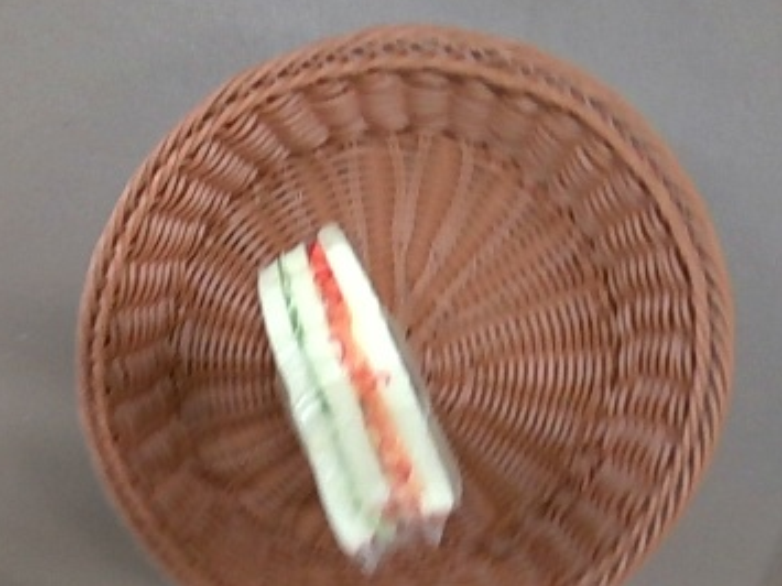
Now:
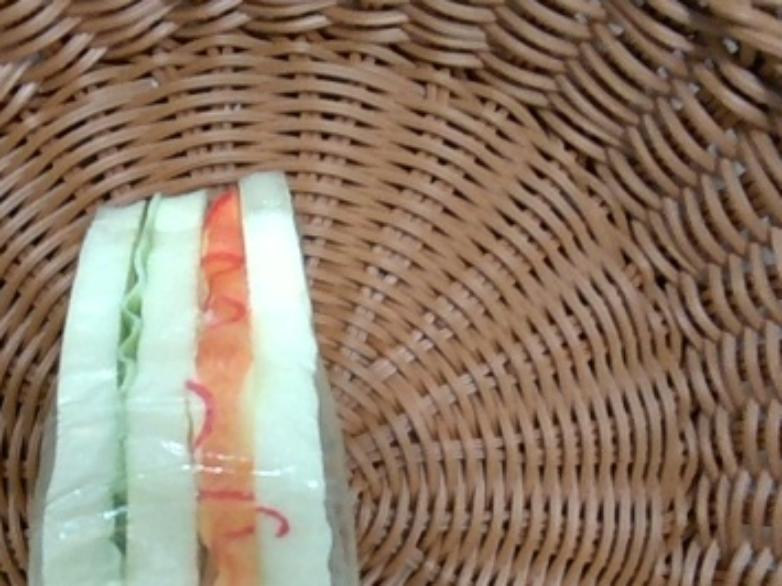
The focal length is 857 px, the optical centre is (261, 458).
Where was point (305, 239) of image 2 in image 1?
[356, 241]
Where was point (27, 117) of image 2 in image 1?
[205, 242]
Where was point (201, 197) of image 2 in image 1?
[302, 249]
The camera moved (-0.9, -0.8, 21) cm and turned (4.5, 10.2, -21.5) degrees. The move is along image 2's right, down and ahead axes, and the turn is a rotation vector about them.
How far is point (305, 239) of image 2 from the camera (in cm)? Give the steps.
In image 1: (356, 241)
Lens distortion: small
Without the rotation = (356, 241) rotated by (-4.5, -10.2, 21.5) degrees = (265, 332)
Parallax in y = 332 - 239 = 93 px
Pixels from centre = 332 - 458 = -126 px
Depth = (focal length * move down - pixels from centre * move ahead) / parallax = (857 * (-0.8) - (-126) * 21) / 93 = (-685.6 - (-2646)) / 93 = 1960.4 / 93 = 21.1 cm
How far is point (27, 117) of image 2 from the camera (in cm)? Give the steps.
In image 1: (205, 242)
Lens distortion: small
Without the rotation = (205, 242) rotated by (-4.5, -10.2, 21.5) degrees = (126, 274)
Parallax in y = 274 - 117 = 157 px
Pixels from centre = 274 - 458 = -184 px
Depth = (focal length * move down - pixels from centre * move ahead) / parallax = (857 * (-0.8) - (-184) * 21) / 157 = (-685.6 - (-3864)) / 157 = 3178.4 / 157 = 20.2 cm
